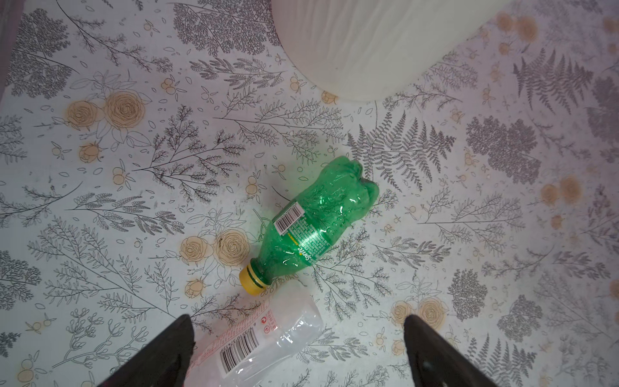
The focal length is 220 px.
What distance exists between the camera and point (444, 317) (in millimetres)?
282

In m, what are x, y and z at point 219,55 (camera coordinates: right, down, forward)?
(-0.096, -0.164, 0.257)

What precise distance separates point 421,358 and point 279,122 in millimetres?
244

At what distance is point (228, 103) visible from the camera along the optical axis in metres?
0.26

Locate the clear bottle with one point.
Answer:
(268,338)

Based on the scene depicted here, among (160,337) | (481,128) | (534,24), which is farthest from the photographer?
(534,24)

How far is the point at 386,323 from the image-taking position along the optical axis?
10.59 inches

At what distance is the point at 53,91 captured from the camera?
22.8cm

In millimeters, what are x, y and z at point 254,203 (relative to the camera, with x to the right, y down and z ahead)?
(-55, 1, 253)

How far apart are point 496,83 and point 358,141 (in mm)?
236

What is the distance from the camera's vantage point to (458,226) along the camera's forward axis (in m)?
0.29

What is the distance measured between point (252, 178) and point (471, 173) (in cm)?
30.0

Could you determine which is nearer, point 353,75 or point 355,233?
point 353,75

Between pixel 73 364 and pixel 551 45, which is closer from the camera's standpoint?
pixel 73 364

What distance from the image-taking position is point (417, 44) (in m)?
0.18

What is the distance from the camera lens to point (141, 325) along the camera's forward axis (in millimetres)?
227

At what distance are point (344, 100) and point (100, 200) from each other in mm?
297

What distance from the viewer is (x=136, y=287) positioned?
22.9 cm

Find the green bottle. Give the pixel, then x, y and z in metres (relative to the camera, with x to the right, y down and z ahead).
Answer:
[311,228], at (0.009, 0.021, 0.199)
